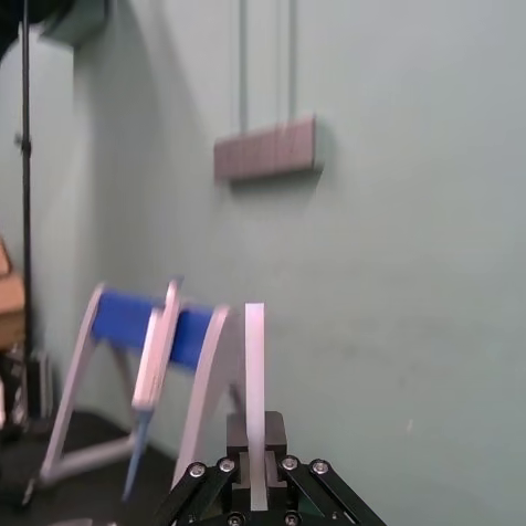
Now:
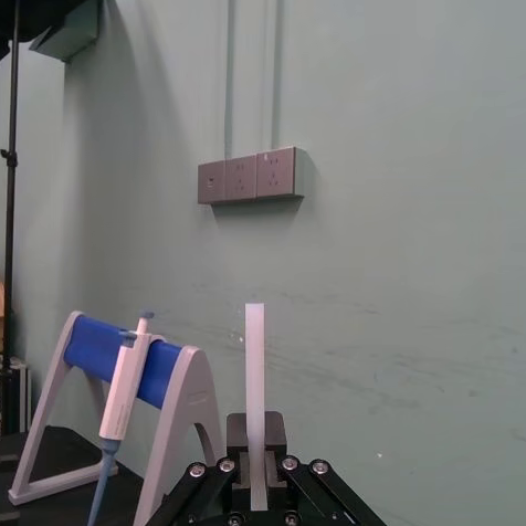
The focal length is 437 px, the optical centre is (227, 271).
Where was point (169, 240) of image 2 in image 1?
[186, 221]
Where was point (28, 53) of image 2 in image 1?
[38, 40]
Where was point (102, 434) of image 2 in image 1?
[135, 405]
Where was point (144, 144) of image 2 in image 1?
[157, 126]
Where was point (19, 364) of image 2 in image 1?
[39, 356]
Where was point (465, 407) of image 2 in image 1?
[500, 372]
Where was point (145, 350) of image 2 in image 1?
[175, 317]
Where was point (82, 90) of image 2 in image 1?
[92, 76]
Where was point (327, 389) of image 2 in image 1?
[354, 362]
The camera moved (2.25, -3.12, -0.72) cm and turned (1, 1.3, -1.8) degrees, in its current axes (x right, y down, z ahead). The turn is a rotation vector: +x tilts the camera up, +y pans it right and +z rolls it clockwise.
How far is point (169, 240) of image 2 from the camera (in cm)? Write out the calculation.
Match in image 1: (186, 221)
Lens distortion: small
With the camera's turn undone = (186, 221) rotated by (-1, -1.3, 1.8) degrees = (178, 227)
Parallax in y = 227 − 240 = -13 px
Pixels from centre = 227 − 271 = -44 px
Depth = (focal length × move down − pixels from centre × move ahead) / parallax = (437 × (-3.12) − (-44) × (-0.72)) / (-13) = (-1363.44 − 31.68) / (-13) = -1395.12 / (-13) = 107.3 cm
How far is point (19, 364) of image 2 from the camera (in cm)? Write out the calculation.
Match in image 1: (39, 356)
Lens distortion: small
With the camera's turn undone = (39, 356) rotated by (-1, -1.3, 1.8) degrees = (24, 359)
Parallax in x = 24 − 19 = 5 px, too small to triangulate
Estimated depth ≈ 168.2 cm
